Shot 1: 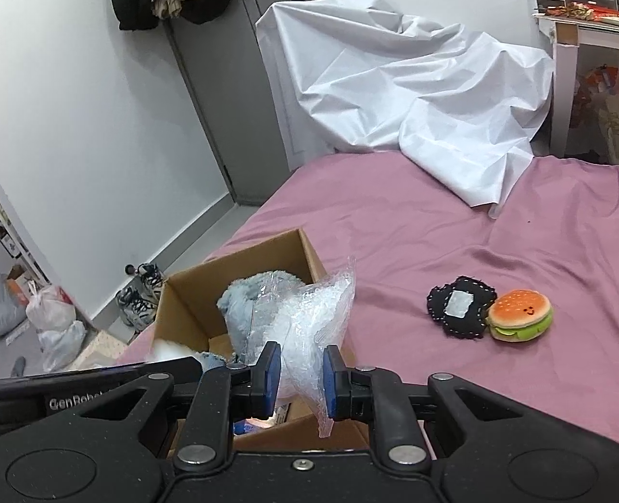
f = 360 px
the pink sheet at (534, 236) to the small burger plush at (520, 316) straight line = 0.160 m
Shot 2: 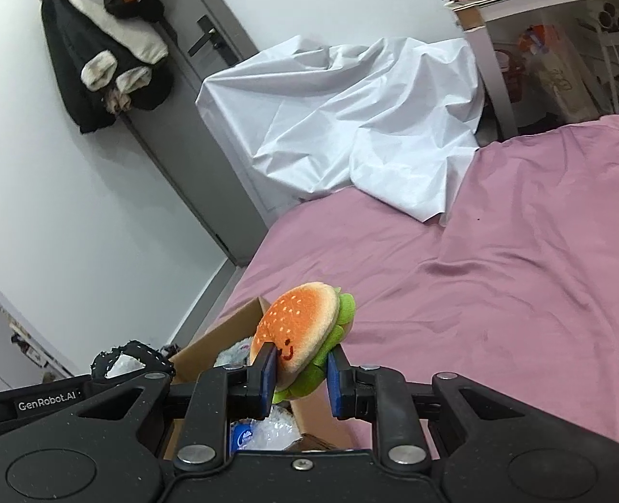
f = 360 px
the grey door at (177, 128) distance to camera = 1.365 m
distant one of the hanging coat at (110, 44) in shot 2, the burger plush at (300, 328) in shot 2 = the hanging coat
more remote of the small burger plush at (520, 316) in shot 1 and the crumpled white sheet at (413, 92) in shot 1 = the crumpled white sheet
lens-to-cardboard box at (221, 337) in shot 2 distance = 0.386 m
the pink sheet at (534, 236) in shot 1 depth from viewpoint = 0.360 m
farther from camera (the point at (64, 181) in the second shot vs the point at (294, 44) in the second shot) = the point at (64, 181) in the second shot
